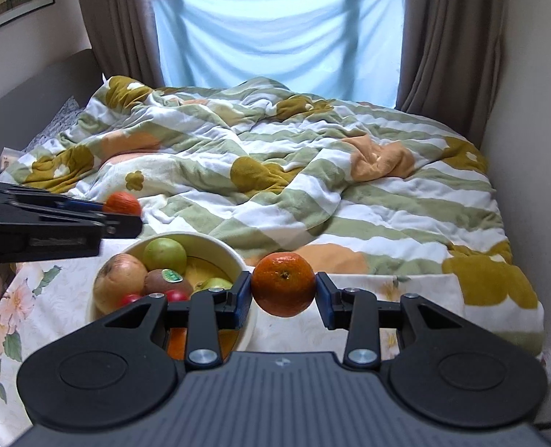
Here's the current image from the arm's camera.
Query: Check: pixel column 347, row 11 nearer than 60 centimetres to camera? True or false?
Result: False.
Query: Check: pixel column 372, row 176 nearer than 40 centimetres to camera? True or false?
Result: False.
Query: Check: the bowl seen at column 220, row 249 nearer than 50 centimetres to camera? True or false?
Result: True.
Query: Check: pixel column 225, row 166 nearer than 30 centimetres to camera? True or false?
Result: False.
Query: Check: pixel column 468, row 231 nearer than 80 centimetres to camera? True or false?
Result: True.
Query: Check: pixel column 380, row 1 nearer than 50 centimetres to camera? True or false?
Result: False.
